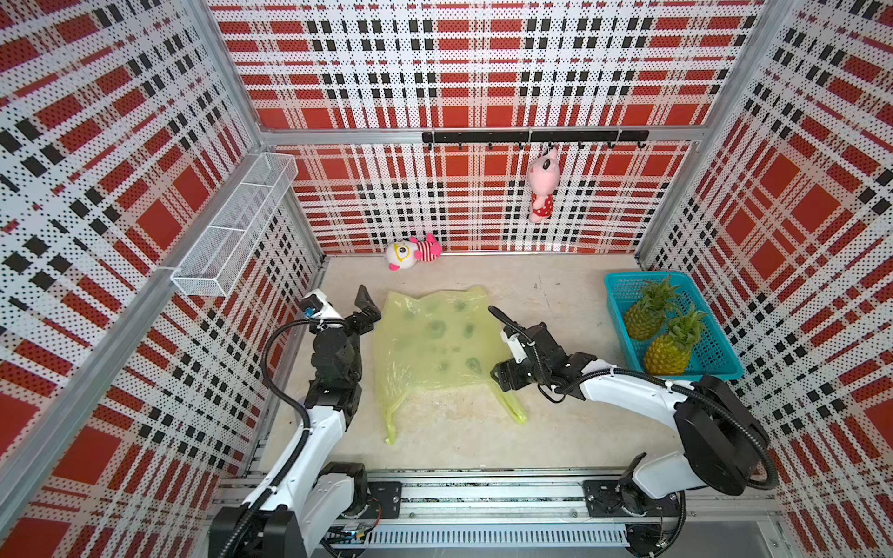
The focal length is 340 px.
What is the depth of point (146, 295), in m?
0.585
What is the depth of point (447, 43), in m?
0.764
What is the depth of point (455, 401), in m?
0.898
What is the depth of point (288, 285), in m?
1.089
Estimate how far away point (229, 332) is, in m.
0.814
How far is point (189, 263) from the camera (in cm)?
65.4
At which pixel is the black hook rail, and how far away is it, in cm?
(489, 138), 89.9 cm
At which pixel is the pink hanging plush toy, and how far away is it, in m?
(542, 174), 0.923 m
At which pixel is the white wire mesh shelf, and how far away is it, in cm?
(212, 264), 70.2 cm
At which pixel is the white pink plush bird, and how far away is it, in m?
(400, 255), 1.142 m
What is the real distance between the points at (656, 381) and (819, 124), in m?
0.602
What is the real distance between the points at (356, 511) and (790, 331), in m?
0.974
